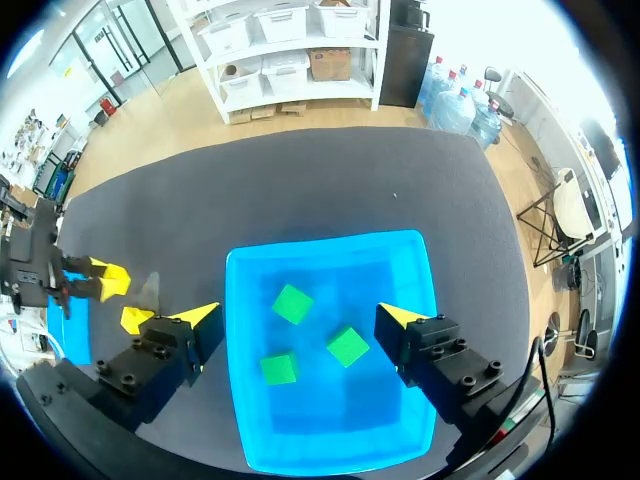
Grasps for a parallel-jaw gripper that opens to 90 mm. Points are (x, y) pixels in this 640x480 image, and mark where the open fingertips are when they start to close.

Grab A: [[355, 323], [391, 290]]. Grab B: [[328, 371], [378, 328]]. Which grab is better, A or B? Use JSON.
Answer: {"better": "B", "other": "finger_hits_object"}

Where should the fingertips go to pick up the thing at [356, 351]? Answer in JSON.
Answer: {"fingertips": [[326, 357], [364, 325]]}

